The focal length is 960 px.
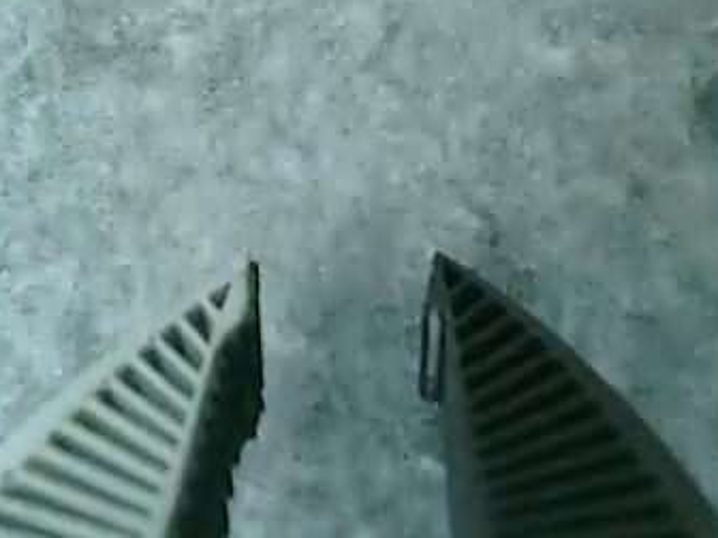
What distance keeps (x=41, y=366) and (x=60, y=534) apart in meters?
0.076

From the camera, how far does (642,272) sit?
0.162 metres

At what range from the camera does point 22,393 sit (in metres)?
0.161

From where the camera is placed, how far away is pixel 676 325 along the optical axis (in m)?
0.159

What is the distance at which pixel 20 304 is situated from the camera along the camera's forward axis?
16.4cm

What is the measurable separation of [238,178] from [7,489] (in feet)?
0.272

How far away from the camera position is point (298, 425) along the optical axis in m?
0.158

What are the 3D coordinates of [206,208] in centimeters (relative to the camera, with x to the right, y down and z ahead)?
(-2.7, -1.1, 16.7)

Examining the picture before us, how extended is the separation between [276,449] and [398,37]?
2.98 inches

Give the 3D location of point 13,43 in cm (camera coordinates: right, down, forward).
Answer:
(-6.3, -4.1, 17.4)

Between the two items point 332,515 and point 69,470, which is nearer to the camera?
point 69,470

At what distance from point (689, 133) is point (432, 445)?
0.229ft

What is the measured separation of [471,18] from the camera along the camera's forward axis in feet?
0.570

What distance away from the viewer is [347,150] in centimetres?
16.8

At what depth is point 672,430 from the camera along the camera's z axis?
156 mm

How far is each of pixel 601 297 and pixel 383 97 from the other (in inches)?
2.02

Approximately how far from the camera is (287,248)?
0.541 ft

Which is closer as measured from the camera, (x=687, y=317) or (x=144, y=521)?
(x=144, y=521)

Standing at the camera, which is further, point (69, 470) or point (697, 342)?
point (697, 342)

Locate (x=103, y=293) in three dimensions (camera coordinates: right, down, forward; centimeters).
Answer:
(-4.3, 0.4, 16.4)

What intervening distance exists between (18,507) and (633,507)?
5.8 cm
